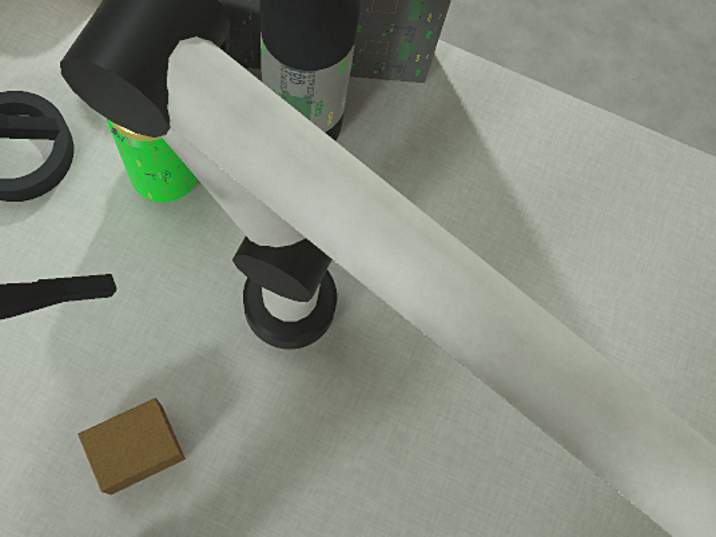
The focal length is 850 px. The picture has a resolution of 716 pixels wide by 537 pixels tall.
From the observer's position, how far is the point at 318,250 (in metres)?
0.574

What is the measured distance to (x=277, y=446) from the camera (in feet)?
2.355

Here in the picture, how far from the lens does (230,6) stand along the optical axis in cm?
73.8

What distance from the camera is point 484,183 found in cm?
81.4

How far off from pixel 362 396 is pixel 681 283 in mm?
318

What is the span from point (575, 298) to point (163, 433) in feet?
1.264

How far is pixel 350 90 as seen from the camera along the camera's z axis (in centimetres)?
83.3

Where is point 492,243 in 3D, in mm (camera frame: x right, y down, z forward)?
(124, -23, 796)

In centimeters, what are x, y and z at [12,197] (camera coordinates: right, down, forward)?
(-30.9, -6.4, 75.5)

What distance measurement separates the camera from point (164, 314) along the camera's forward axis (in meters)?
0.745

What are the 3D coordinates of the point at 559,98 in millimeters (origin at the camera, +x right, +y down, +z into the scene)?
(199, -168, 852)

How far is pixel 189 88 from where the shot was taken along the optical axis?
41.6 centimetres

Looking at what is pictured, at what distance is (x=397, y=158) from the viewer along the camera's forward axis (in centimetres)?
81.5

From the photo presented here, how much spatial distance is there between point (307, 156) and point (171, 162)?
12.64 inches

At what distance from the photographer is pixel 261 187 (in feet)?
1.382

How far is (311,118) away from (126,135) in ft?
0.533
